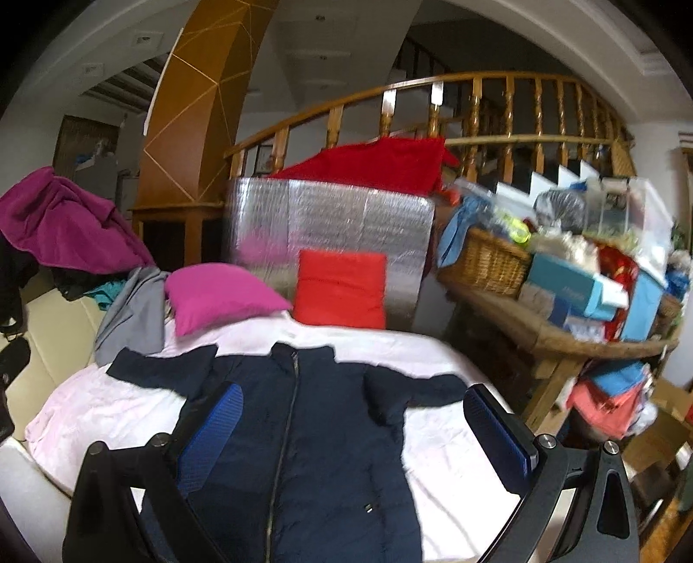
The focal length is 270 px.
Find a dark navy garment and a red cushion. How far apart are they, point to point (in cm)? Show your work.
Dark navy garment: at (306, 481), depth ≈ 36.2 cm
Red cushion: at (340, 290), depth ≈ 110.9 cm
Difference across the image ≈ 34.9 cm
Depth difference = 110.9 - 36.2 = 74.7 cm
Total distance = √(difference across the image² + depth difference²) = √(34.9² + 74.7²) = 82.5 cm
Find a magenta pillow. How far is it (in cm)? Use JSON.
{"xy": [205, 294], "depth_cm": 71.2}
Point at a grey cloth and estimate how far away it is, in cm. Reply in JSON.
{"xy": [133, 323], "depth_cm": 61.5}
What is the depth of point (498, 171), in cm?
120.7
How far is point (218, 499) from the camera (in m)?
0.290
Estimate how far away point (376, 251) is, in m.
1.214
